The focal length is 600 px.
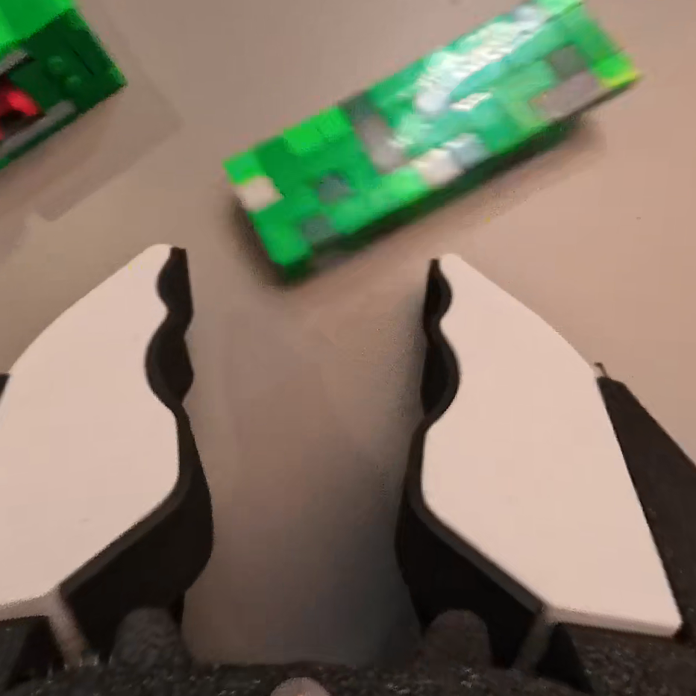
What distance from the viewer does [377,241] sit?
0.514 feet

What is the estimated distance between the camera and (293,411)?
5.91 inches

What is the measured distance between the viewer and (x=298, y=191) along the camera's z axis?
0.143m

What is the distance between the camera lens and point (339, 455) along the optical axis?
148 mm

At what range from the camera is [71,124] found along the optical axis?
0.548 feet

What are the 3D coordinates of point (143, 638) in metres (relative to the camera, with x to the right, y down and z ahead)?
(-0.020, 0.027, 0.059)

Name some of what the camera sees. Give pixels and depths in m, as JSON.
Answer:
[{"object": "bar", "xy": [428, 127], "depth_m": 0.144}]

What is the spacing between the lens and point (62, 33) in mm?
142

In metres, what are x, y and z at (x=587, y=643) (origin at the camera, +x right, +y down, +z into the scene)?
(0.023, 0.028, 0.063)

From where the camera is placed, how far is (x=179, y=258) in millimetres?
118

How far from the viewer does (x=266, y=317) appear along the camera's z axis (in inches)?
6.08
